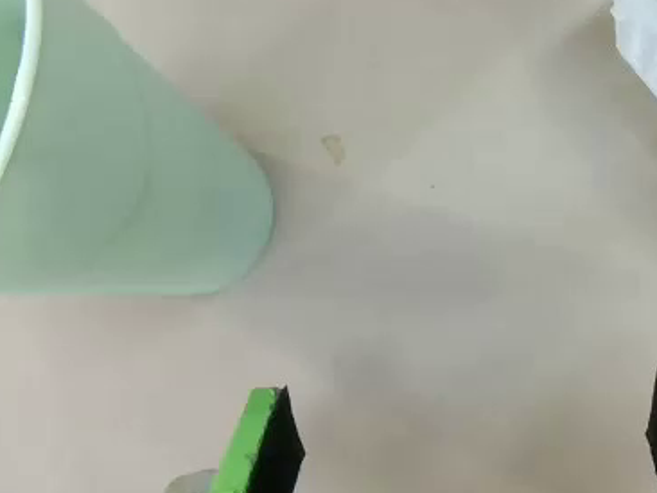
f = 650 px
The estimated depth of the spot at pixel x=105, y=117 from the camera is 14.1 centimetres.
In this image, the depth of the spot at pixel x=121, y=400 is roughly 29.0 centimetres.
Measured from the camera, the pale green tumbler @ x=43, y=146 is 12.1 centimetres away.
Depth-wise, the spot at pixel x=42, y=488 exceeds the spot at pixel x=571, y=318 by 7.9 centimetres.
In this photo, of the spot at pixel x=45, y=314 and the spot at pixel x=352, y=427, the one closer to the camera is the spot at pixel x=352, y=427.
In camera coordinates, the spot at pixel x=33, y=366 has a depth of 31.0 centimetres.
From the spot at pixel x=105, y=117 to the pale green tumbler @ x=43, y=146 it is 2.3 centimetres.
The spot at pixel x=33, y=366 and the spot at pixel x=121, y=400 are 6.0 centimetres apart.
